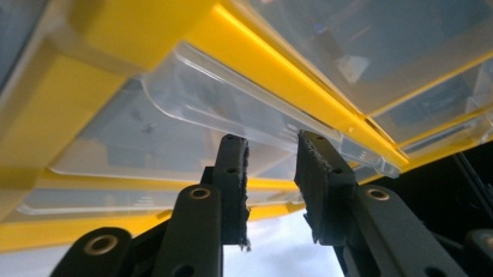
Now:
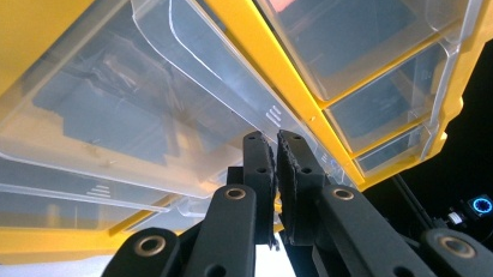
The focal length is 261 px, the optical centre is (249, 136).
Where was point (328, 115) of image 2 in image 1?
[370, 122]
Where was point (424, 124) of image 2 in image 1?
[486, 115]
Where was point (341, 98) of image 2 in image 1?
[384, 107]
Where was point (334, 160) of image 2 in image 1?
[372, 153]
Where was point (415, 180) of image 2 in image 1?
hidden
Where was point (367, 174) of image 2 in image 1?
[413, 156]
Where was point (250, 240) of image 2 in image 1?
on the gripper
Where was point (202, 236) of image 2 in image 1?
on the gripper
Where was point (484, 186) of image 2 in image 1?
out of view
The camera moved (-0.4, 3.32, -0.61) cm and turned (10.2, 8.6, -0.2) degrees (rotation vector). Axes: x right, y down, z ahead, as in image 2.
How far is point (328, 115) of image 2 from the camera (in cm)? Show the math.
Match in image 1: (370, 122)
Lens distortion: small
Corrected for the turn = (370, 122) rotated by (-10.2, -8.6, 0.2) degrees = (326, 169)
Parallax in y = 169 - 115 = 54 px
Pixels from centre = 169 - 136 = 33 px
Depth = (focal length * move down - pixels from centre * move ahead) / parallax = (261 * 3.32 - 33 * (-0.61)) / 54 = (866.52 - (-20.13)) / 54 = 886.65 / 54 = 16.4 cm
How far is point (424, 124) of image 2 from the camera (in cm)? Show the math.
Match in image 1: (486, 115)
Lens distortion: small
Corrected for the turn = (486, 115) rotated by (-10.2, -8.6, 0.2) degrees = (423, 162)
Parallax in y = 162 - 124 = 38 px
Pixels from centre = 162 - 136 = 26 px
Depth = (focal length * move down - pixels from centre * move ahead) / parallax = (261 * 3.32 - 26 * (-0.61)) / 38 = (866.52 - (-15.86)) / 38 = 882.38 / 38 = 23.2 cm
